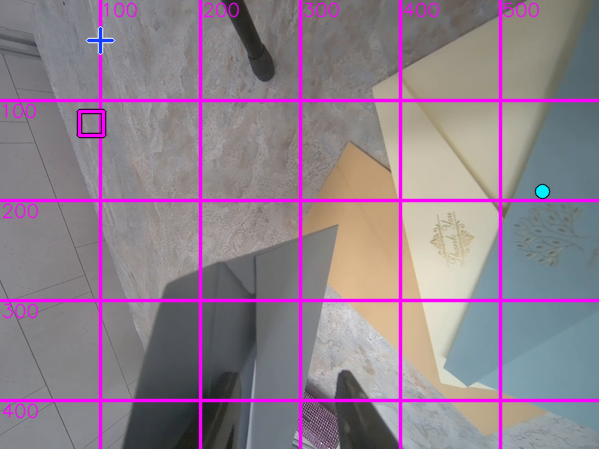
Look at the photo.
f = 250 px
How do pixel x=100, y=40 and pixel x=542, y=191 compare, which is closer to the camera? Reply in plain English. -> Looks like pixel x=542, y=191.
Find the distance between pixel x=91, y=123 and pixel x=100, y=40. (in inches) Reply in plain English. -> Estimated: 5 inches.
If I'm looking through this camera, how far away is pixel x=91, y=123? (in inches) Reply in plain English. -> I'd estimate 17 inches.
